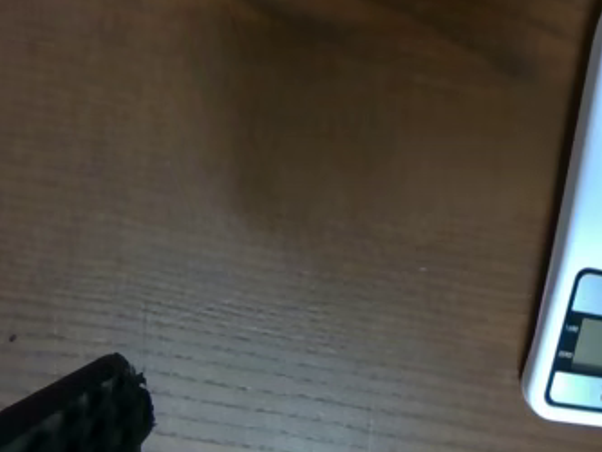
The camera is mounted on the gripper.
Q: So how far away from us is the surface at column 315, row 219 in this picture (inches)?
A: 8.9 in.
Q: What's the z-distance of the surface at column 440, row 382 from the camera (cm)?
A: 23.2 cm.
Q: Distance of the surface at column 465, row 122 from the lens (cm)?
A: 22.5 cm.
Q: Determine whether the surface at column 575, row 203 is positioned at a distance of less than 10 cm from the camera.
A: Nope.
